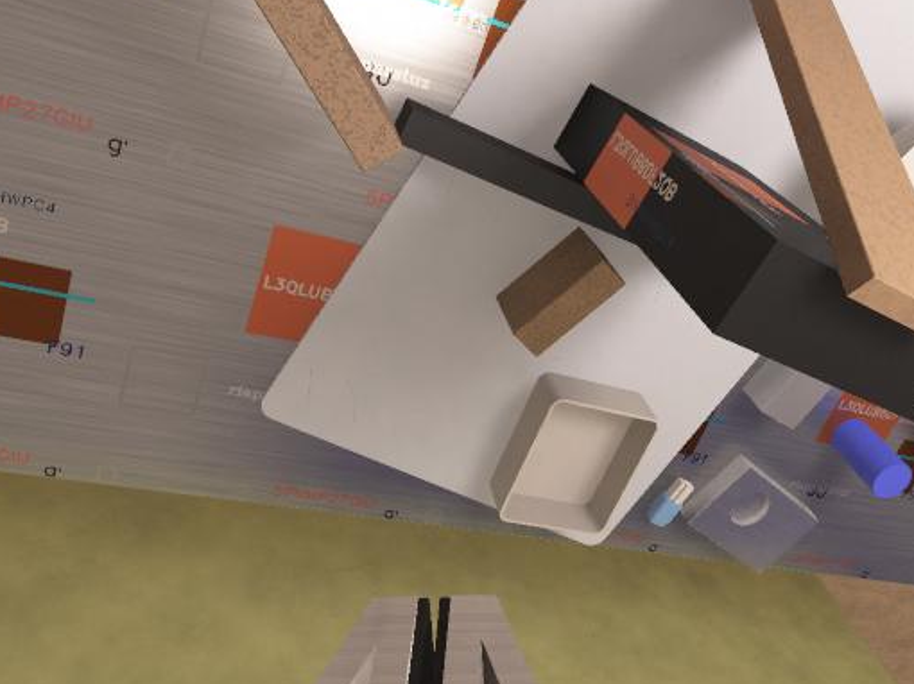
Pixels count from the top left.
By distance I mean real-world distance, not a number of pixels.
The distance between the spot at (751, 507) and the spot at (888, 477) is 9.5 cm.
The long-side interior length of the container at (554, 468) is 8.9 cm.
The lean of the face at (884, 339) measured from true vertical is 90 degrees.
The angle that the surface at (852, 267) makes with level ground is 90 degrees.
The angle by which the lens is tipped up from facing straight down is 33 degrees.
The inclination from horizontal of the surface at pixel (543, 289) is 90 degrees.
